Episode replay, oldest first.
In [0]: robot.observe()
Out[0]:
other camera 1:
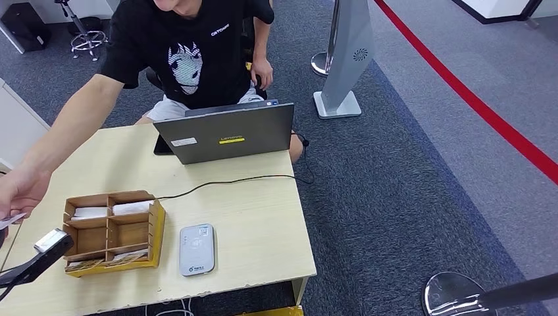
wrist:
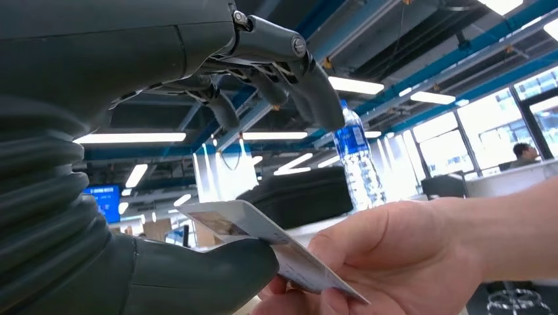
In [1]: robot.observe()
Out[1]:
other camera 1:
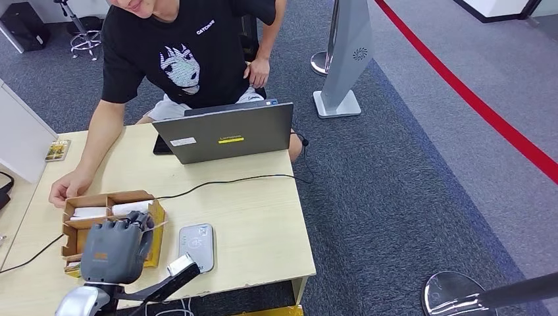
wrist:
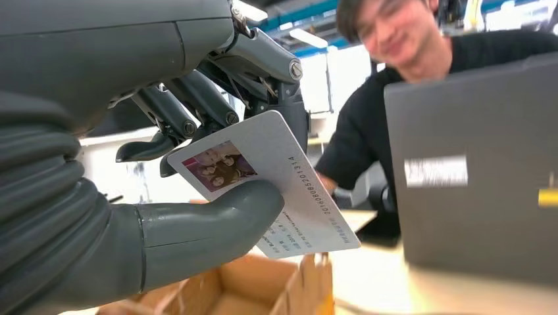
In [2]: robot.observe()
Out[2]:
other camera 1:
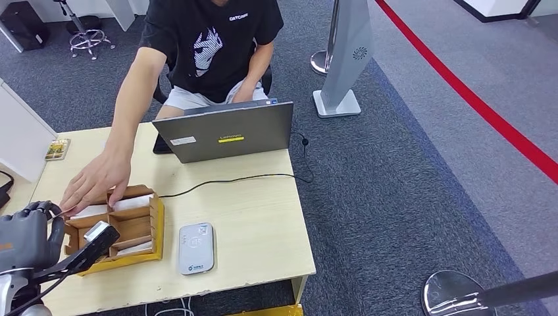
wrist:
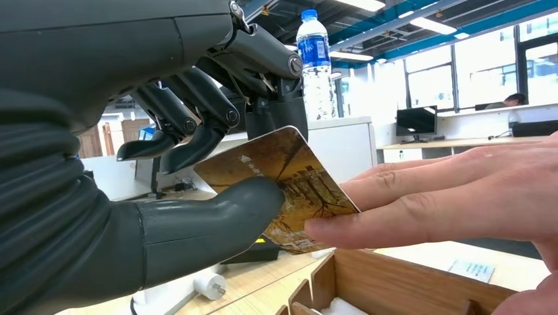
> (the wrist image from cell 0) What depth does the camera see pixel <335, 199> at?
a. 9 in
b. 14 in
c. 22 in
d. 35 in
c
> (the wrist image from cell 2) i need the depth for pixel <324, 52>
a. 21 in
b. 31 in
a
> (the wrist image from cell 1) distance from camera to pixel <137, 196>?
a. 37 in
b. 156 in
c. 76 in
a
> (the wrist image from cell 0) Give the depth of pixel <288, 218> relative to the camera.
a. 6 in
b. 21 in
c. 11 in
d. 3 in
b
